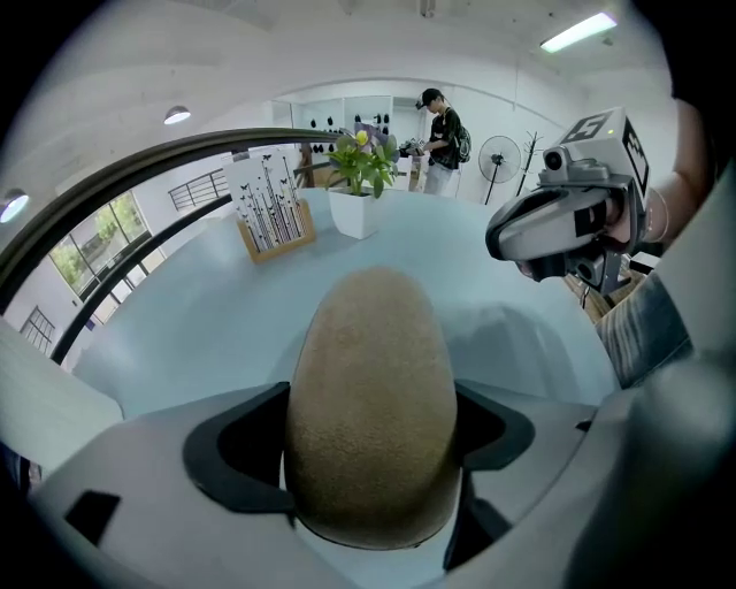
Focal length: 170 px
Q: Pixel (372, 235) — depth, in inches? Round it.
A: about 11 inches
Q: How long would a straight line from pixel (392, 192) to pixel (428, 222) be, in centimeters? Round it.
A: about 24 centimeters
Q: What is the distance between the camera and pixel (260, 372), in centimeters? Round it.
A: about 12 centimeters
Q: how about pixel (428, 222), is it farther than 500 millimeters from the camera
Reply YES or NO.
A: NO
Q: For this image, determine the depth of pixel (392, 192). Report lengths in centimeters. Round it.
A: about 49 centimeters
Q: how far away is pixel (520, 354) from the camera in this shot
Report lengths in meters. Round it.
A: about 0.13 meters
